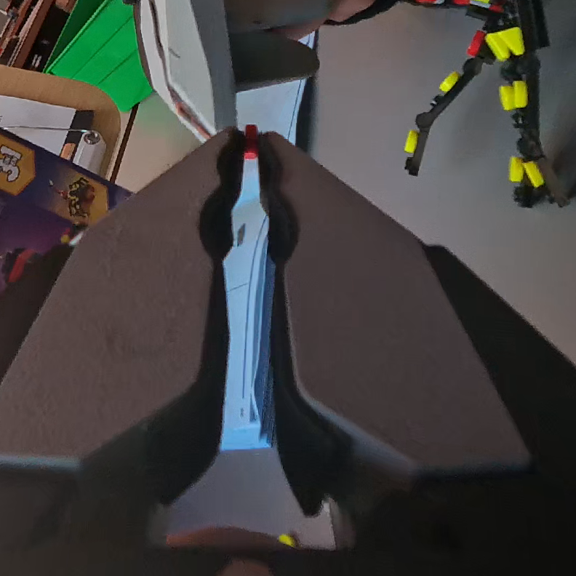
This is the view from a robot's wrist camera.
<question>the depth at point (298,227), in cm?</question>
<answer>Estimated at 9.9 cm.</answer>
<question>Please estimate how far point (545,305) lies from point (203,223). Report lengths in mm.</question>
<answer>About 122 mm, straight-line.</answer>
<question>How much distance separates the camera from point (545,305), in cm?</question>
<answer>Roughly 18.0 cm from the viewpoint.</answer>
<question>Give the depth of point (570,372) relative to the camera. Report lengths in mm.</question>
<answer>I'd estimate 80 mm.</answer>
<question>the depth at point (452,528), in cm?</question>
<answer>I'd say 6.5 cm.</answer>
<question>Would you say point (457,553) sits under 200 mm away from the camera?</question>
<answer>yes</answer>
